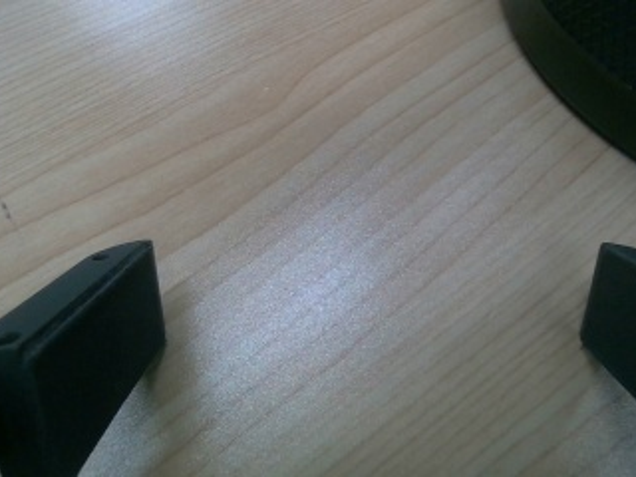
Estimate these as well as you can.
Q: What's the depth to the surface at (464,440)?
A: 3.8 inches.
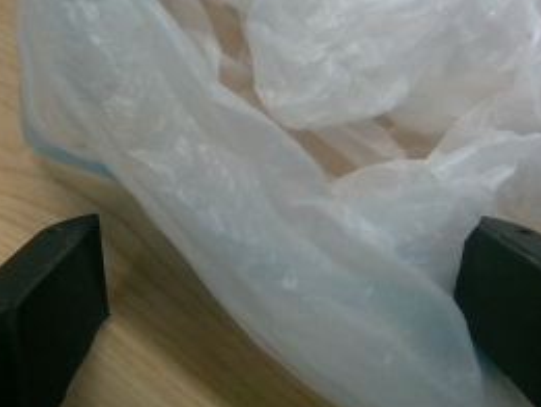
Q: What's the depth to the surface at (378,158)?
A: 4.6 inches.
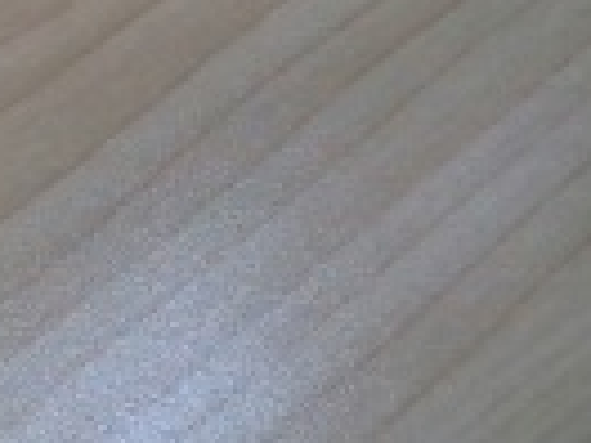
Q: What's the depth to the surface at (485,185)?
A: 5.1 inches.
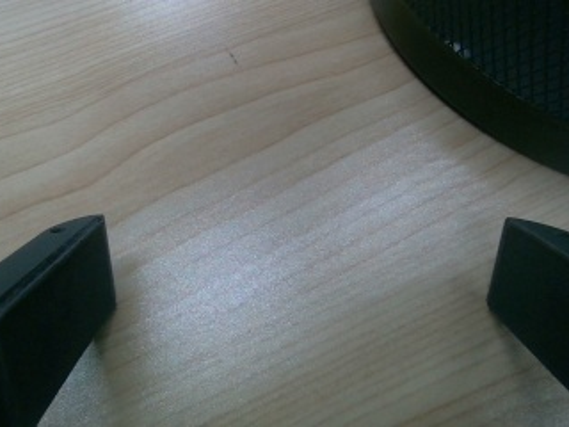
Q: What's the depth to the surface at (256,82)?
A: 5.4 inches.
